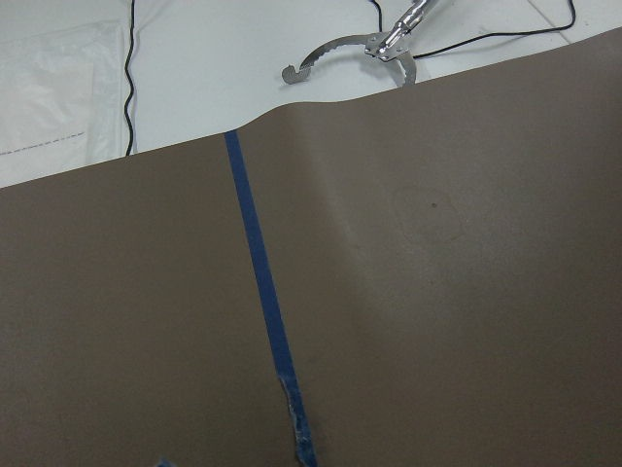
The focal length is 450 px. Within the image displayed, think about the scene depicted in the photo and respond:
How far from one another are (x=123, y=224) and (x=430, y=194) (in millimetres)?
213

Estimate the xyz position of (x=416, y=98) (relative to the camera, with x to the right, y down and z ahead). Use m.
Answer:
(0.083, -0.108, 0.357)

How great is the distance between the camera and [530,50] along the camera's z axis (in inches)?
21.30

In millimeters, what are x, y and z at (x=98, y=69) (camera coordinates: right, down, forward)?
(-276, -216, 585)

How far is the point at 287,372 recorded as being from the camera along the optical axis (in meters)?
0.251

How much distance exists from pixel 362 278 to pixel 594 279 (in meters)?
0.135

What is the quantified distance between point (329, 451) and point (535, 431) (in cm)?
10.3

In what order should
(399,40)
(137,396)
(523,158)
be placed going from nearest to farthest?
1. (137,396)
2. (523,158)
3. (399,40)

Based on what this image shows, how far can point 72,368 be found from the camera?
26.4 centimetres

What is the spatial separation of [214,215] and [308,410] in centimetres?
14.5

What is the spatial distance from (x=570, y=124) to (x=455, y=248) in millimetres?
141

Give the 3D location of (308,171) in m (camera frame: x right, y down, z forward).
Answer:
(-0.002, -0.046, 0.325)

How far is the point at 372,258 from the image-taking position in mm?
284

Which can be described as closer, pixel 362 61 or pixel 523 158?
pixel 523 158

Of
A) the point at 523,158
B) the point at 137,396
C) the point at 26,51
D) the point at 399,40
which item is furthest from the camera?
the point at 26,51

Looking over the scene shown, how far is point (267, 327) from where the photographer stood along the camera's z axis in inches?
10.46

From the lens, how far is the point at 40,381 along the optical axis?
0.261 meters

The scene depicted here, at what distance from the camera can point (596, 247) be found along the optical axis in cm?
27.4

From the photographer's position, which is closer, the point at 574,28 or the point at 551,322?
the point at 551,322

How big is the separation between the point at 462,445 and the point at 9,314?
280 millimetres

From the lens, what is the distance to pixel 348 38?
0.547 meters

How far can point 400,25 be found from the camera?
533 mm

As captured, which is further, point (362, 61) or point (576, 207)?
point (362, 61)
